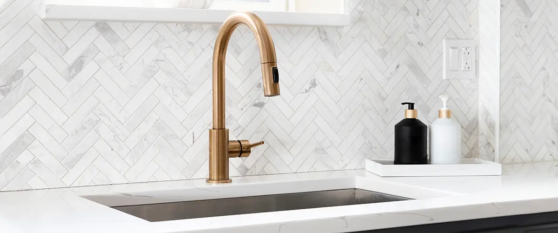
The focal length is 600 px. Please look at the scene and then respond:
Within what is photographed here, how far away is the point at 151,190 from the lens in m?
1.33

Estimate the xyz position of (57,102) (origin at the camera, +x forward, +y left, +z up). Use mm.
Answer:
(1356, 497, 31)

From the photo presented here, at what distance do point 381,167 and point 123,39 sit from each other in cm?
69

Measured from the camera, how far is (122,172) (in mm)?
1416

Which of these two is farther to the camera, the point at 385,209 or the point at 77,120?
the point at 77,120

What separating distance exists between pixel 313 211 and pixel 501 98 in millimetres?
937

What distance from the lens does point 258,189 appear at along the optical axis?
4.64 feet

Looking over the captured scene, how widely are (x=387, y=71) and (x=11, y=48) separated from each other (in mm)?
953

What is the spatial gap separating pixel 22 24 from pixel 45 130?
0.77 ft

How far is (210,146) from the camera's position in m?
1.40

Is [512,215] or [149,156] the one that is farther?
[149,156]

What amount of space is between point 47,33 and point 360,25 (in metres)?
0.80

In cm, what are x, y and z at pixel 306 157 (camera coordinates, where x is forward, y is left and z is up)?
(160, -7, -11)

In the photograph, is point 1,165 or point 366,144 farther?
point 366,144

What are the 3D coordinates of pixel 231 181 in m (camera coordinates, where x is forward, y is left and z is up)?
(1.41, 0.11, -0.15)

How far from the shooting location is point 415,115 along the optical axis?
1545 millimetres

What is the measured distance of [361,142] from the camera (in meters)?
1.66

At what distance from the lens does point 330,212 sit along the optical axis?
103 cm

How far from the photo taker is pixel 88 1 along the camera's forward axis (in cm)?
147

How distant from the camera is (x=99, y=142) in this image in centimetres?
140

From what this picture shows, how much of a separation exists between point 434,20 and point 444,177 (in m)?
0.48

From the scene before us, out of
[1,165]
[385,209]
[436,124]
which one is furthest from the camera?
[436,124]

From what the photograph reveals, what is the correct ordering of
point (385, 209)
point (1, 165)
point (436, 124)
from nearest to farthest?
point (385, 209) < point (1, 165) < point (436, 124)
